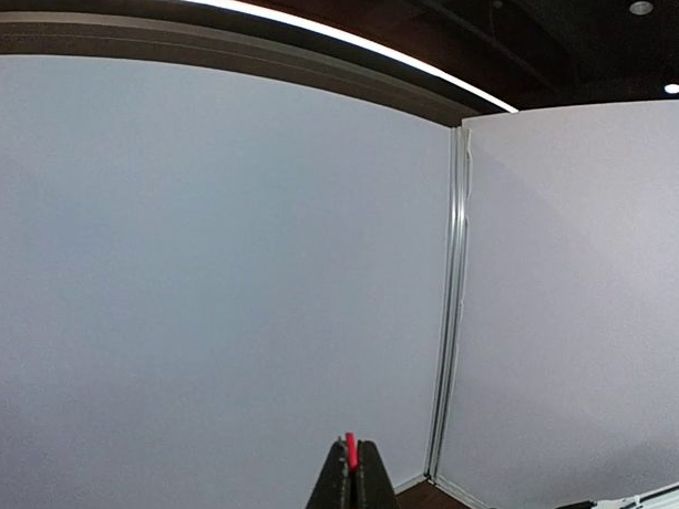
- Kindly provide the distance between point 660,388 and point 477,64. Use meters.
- 3.518 m
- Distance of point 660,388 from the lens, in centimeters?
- Depth: 46.8 cm.
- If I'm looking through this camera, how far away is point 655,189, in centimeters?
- Its depth is about 49.6 cm.
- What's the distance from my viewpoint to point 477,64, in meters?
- Estimated at 3.173 m.
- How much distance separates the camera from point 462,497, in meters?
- Roughly 0.796 m from the viewpoint.
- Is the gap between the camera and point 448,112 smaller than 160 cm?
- no
